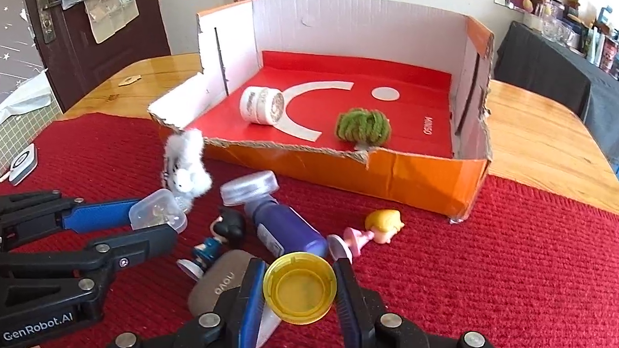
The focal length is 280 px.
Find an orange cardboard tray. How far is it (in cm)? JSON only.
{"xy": [414, 182], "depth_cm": 16.0}
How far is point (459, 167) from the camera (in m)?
0.140
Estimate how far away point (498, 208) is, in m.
0.179
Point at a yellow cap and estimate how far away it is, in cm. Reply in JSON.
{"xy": [299, 287], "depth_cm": 11.8}
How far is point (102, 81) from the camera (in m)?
1.100
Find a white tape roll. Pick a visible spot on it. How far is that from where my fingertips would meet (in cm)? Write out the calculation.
Where the fingertips would meet: pixel (299, 272), depth ≈ 12.9 cm
White tape roll: pixel (262, 105), depth ≈ 24.4 cm
Ahead = object depth - fingertip depth = 24.4 - 12.9 = 11.5 cm
Right of the fingertips ≈ -3.2 cm
Down from the fingertips ≈ -11.8 cm
Total distance = √(ahead² + right² + down²) = √(11.5² + (-3.2)² + (-11.8)²) = 16.8 cm
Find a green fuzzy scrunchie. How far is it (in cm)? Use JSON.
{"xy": [363, 126], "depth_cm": 21.5}
